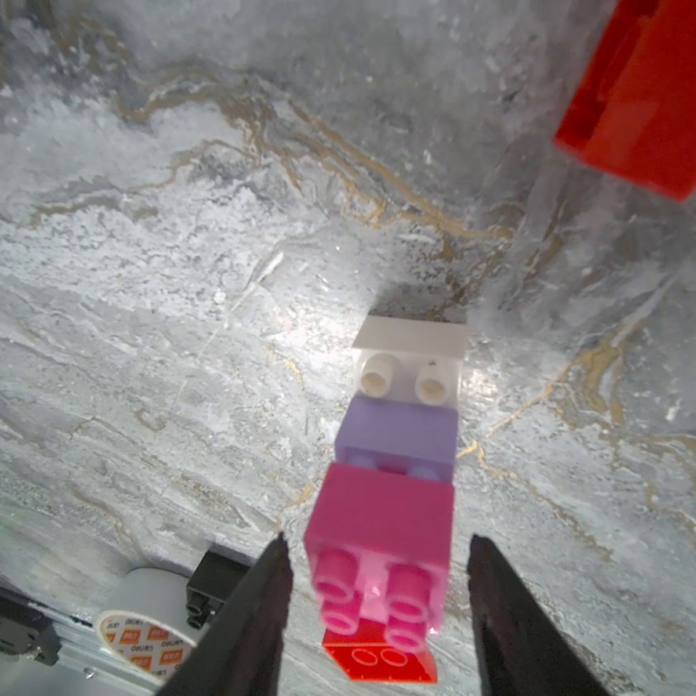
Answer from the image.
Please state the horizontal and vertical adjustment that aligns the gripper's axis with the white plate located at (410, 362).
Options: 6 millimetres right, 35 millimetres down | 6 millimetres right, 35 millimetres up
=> 6 millimetres right, 35 millimetres up
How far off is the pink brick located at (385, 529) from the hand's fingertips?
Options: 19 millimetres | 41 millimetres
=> 19 millimetres
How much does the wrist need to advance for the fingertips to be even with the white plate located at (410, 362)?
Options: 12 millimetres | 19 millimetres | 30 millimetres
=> 30 millimetres
